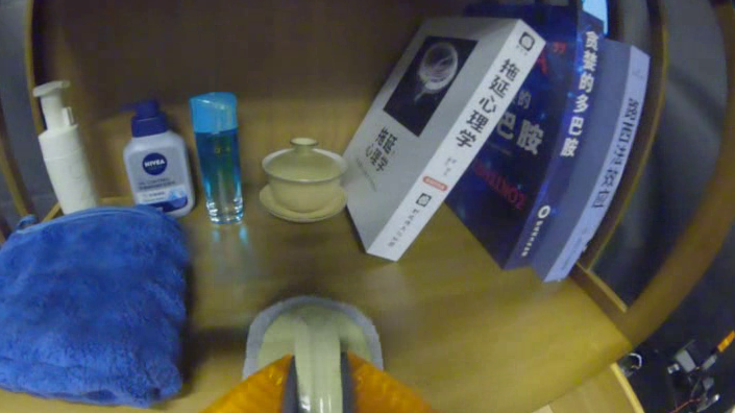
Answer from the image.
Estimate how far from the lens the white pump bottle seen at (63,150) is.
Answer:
The depth is 21.2 centimeters.
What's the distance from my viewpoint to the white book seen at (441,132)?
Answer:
Its depth is about 23.9 centimeters.
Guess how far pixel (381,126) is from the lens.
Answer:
Estimated at 33.3 centimeters.
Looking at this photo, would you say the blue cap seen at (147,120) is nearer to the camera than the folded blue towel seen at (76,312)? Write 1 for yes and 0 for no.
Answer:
0
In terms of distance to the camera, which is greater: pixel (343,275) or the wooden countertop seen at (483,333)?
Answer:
Pixel (343,275), by depth.
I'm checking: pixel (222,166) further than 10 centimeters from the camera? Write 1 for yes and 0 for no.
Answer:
1
